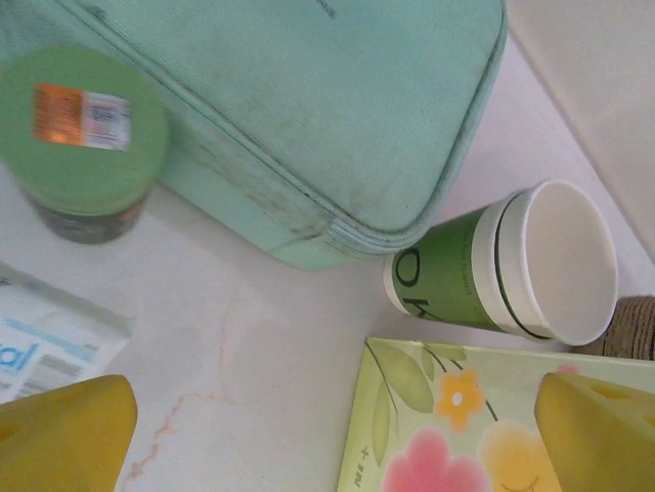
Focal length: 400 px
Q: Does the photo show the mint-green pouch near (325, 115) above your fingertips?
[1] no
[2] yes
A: 2
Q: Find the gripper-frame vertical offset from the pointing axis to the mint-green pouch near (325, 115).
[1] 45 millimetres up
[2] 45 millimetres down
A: 1
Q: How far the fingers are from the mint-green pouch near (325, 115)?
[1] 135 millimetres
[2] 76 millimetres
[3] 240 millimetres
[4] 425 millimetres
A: 1
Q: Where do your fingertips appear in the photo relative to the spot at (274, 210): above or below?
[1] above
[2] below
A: 2
